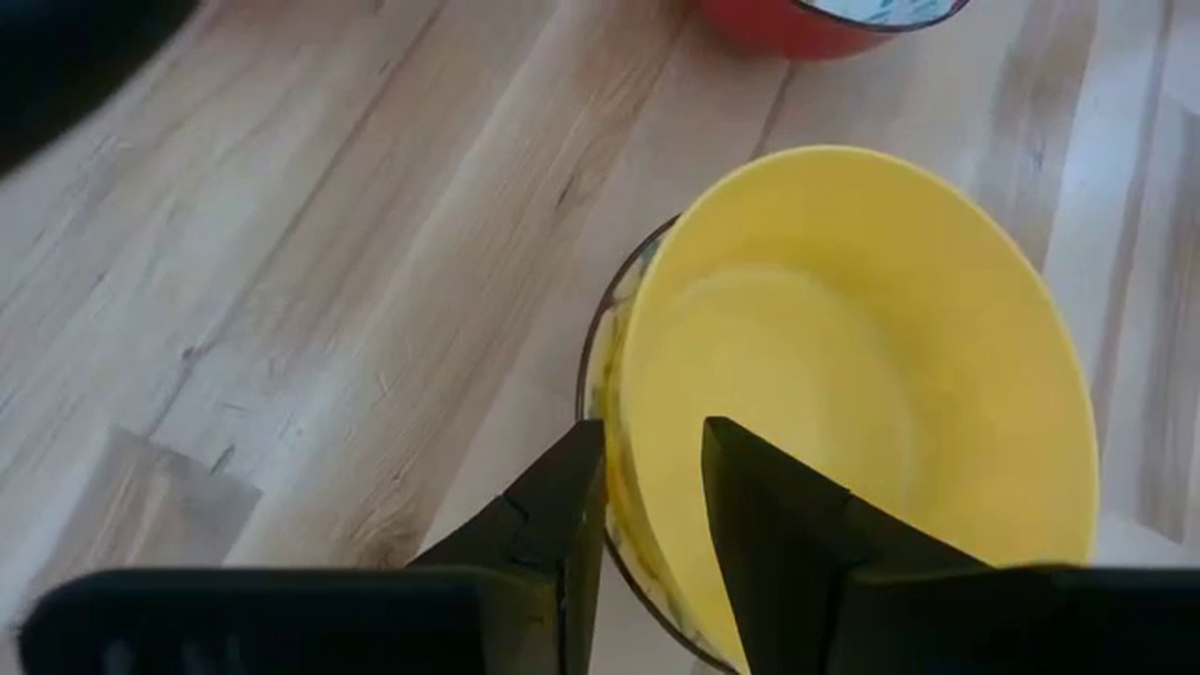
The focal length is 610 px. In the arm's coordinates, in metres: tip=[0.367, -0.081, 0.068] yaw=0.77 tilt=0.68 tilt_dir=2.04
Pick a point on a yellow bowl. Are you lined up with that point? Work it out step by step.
Yellow bowl: at (844, 319)
Spot straight below the gripper: (578, 481)
Gap right in the image ≈ 0.070 m
Gap up in the image ≈ 0.044 m
Image right, in the arm's axes = (cos(yaw), sin(yaw)) = (cos(0.77), sin(0.77)) = (0.718, 0.696)
Image up, in the arm's axes = (-sin(yaw), cos(yaw)) = (-0.696, 0.718)
Move = gap right × image right + gap up × image up = 0.070 × (0.718, 0.696) + 0.044 × (-0.696, 0.718) = (0.020, 0.080) m
Goal = tip + move = (0.367, -0.081) + (0.020, 0.080) = (0.387, -0.001) m
Length of the move = √(0.020² + 0.080²) = 0.082 m
Lined up (within 0.02 m)? 0.082 ≥ 0.02, so no
